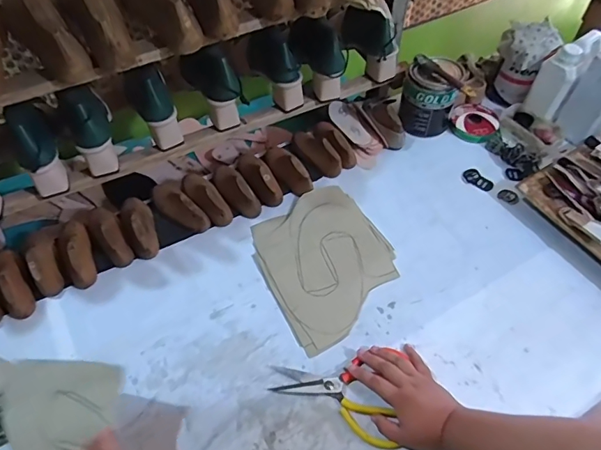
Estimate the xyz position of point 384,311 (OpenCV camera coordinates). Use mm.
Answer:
(137, 141, 743)

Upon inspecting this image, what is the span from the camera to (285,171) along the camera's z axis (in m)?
0.882

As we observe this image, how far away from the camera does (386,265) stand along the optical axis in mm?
786

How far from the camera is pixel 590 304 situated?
0.747 meters

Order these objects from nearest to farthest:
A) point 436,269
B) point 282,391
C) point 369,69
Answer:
point 282,391
point 436,269
point 369,69

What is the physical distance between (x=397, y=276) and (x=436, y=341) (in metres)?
0.124

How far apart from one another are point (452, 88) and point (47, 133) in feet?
2.371

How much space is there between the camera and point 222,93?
0.783 m

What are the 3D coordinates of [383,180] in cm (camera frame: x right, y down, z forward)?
(16.1, -8.7, 88.4)

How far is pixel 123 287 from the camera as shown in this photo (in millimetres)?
766

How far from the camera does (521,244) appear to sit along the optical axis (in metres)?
0.812

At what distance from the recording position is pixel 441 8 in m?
1.337

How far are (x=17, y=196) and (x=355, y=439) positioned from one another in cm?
65.1

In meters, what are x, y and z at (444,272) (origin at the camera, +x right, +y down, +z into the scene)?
(0.245, 0.080, 0.774)

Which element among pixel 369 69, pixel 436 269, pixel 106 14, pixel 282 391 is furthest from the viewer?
pixel 369 69

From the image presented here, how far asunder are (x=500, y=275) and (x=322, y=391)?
0.359 meters

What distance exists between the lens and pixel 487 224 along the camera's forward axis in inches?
32.72

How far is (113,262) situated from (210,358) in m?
0.246

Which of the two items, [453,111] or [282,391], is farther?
[453,111]

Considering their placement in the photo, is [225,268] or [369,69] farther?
[369,69]

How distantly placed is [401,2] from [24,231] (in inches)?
36.49

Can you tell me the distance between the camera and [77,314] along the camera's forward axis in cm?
73.6

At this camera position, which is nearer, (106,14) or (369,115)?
(106,14)
